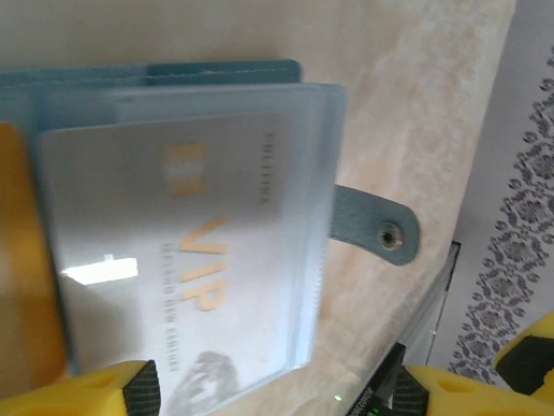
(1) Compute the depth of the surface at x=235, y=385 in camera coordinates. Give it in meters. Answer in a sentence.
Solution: Seen from the camera, the surface at x=235, y=385 lies at a depth of 0.127 m.
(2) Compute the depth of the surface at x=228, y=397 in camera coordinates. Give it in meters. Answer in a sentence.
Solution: Seen from the camera, the surface at x=228, y=397 lies at a depth of 0.126 m.
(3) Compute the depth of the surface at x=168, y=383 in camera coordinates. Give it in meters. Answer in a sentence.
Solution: Seen from the camera, the surface at x=168, y=383 lies at a depth of 0.108 m.
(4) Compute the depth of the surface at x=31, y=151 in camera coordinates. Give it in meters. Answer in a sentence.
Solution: Seen from the camera, the surface at x=31, y=151 lies at a depth of 0.073 m.
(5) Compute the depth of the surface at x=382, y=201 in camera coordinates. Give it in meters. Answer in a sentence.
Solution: Seen from the camera, the surface at x=382, y=201 lies at a depth of 0.145 m.
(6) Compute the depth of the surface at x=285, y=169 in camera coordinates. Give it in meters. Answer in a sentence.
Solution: Seen from the camera, the surface at x=285, y=169 lies at a depth of 0.107 m.
